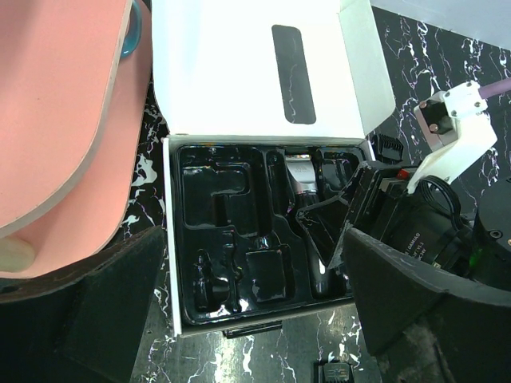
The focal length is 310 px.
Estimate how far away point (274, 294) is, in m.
0.336
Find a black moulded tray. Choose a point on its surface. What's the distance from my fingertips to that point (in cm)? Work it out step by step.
Where the fingertips would meet: at (252, 235), depth ≈ 14.9 cm
Black moulded tray: at (242, 253), depth ≈ 33.9 cm
Forward = object depth − fingertip depth = 33.9 − 14.9 = 19.0 cm
Right of the fingertips ≈ -1.4 cm
Down from the fingertips ≈ 4.5 cm
Distance = √(forward² + right² + down²) = √(19.0² + (-1.4)² + 4.5²) = 19.6 cm
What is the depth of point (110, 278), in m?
0.096
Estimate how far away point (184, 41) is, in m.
0.380
